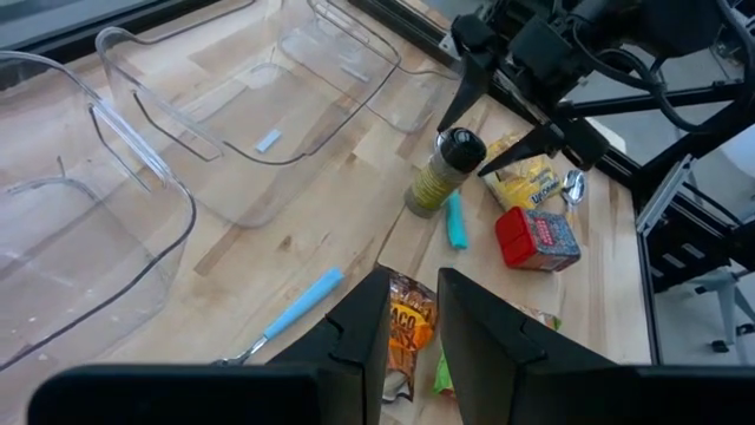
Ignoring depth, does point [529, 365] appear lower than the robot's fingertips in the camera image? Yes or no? Yes.
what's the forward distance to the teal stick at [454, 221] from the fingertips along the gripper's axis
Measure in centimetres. About 32.6 centimetres, forward only.
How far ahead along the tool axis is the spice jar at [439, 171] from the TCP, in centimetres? Estimated 29.0 centimetres.
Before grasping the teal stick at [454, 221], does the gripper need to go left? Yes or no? No
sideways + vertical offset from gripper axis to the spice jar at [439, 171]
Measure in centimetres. You'd move 4.9 centimetres right and 3.6 centimetres down.
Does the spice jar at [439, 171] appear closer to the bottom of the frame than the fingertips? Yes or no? No.
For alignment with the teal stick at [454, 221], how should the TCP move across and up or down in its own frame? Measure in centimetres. It's 7.6 centimetres right and 10.4 centimetres down.
